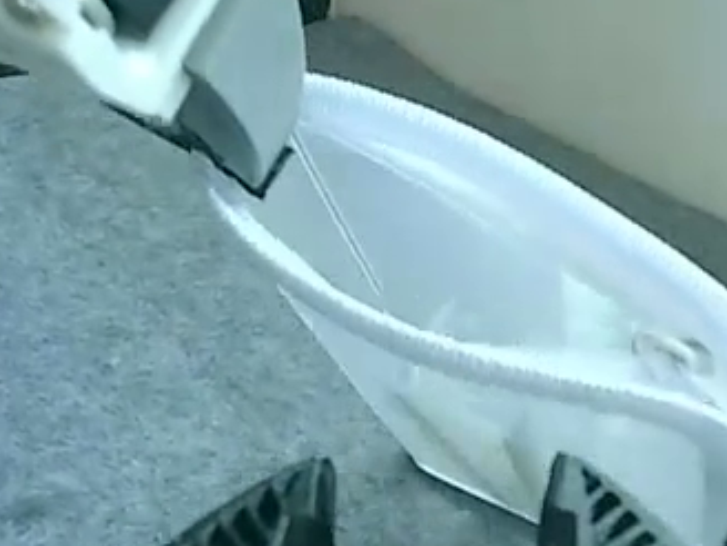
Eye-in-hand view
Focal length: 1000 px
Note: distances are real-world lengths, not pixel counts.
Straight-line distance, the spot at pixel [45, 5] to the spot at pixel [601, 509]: 0.089 metres.
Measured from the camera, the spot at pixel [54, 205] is 0.541 metres away.
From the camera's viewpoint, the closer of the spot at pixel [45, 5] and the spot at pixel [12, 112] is the spot at pixel [45, 5].
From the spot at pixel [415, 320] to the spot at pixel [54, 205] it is 0.368 metres.
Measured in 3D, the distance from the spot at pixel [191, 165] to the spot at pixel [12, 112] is 0.133 metres.
